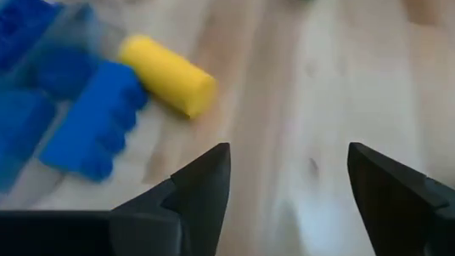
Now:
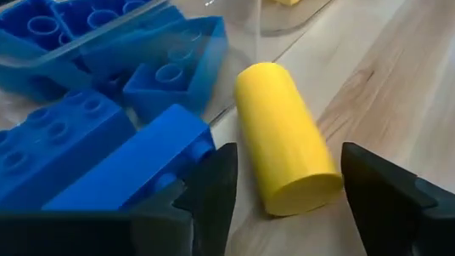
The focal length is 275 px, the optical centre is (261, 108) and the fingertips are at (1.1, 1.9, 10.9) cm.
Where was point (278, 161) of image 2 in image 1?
[182, 86]
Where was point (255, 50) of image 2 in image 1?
[123, 21]
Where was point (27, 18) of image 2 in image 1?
out of view
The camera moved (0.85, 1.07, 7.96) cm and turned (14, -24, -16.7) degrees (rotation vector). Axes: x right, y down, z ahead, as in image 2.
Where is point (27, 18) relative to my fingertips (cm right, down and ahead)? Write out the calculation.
In image 1: out of view, so can't triangulate
Depth by eye: about 13.8 cm
Right of the camera: about -11.9 cm
Down from the camera: about -4.6 cm
From the fingertips = (right, down, depth) - fingertips = (-11.9, -4.6, 13.8) - (1.1, 1.9, 10.9) = (-13.0, -6.5, 2.9) cm
Between the fingers? no
